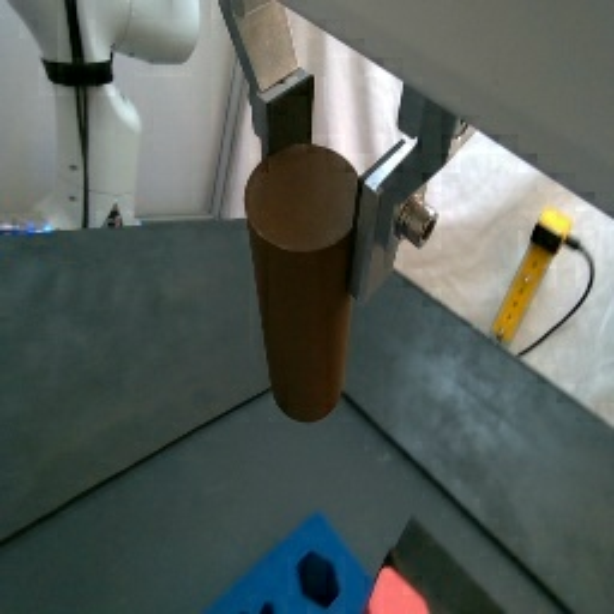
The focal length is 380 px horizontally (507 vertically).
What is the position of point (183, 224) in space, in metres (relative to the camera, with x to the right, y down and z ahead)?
(-0.158, -0.087, 0.510)

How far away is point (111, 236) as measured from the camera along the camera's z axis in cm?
43.4

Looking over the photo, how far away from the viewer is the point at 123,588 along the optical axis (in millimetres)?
337

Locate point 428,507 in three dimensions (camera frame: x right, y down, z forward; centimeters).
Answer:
(18.4, 21.2, 53.5)

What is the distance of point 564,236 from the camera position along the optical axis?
56.4 cm

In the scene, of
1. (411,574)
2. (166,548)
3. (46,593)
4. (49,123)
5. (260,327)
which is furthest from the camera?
(49,123)

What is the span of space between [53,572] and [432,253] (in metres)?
0.69

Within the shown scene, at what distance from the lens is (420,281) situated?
777mm

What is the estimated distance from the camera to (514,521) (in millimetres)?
524

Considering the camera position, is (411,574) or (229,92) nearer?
(411,574)

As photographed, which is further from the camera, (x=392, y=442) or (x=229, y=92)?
(x=229, y=92)

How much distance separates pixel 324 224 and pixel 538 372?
607 mm

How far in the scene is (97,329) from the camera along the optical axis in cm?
40.9

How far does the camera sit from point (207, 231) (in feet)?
1.77

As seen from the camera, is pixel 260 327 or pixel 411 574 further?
pixel 260 327

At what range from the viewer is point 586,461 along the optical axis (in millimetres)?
531

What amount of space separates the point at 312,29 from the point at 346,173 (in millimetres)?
842

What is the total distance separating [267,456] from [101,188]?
0.37 metres

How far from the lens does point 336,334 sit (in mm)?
156

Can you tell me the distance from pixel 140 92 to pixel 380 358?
2.253ft

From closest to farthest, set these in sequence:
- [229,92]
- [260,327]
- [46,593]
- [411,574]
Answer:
1. [46,593]
2. [411,574]
3. [260,327]
4. [229,92]

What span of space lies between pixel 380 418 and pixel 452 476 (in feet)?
0.41

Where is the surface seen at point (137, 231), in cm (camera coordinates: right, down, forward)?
(-19.9, -7.2, 46.0)
